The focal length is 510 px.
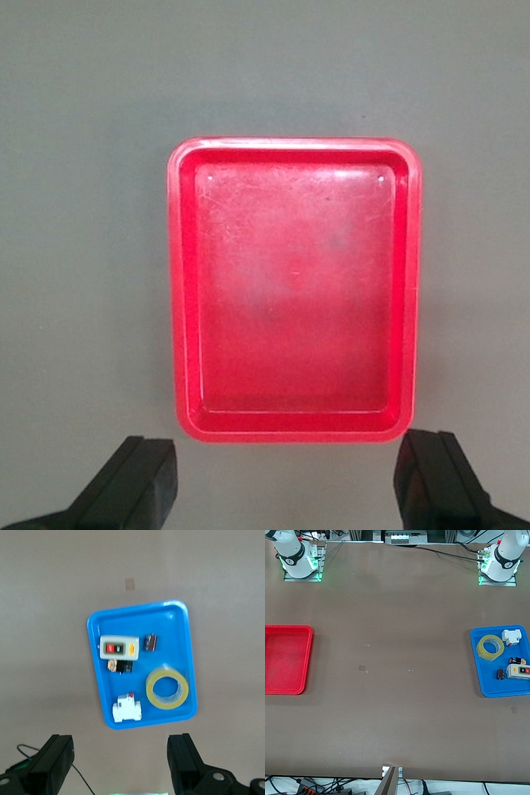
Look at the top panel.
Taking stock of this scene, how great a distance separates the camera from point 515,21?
0.519 meters

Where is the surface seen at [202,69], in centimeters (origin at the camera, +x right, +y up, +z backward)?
(-6.5, 20.8, -55.7)

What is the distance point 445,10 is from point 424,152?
0.149m

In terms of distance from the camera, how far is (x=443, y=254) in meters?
0.554

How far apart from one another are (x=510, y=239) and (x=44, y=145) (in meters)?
0.525

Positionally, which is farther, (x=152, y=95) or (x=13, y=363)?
(x=13, y=363)

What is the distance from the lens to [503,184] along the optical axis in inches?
21.18

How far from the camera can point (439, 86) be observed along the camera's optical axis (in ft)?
1.752

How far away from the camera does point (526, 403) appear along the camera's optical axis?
56.3 cm

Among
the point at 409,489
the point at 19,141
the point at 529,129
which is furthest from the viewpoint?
the point at 19,141

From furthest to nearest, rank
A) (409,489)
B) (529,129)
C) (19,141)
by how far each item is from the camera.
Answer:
(19,141) → (529,129) → (409,489)

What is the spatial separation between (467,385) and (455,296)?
4.26 inches

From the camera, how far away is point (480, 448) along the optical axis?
22.61 inches

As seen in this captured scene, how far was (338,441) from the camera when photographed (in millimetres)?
560

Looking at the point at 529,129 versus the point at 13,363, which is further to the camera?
the point at 13,363

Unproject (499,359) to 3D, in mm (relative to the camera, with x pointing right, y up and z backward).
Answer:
(273, -110, -560)

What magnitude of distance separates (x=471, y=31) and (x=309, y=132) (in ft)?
0.666

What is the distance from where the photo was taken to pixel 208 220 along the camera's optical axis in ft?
1.878

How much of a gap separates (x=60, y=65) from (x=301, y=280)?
0.345 meters

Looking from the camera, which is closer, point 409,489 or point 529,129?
point 409,489

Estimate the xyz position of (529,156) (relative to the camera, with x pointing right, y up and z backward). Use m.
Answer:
(0.291, 0.120, -0.532)

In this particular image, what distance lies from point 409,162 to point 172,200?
0.251 metres

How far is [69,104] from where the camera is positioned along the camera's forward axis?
0.575 m
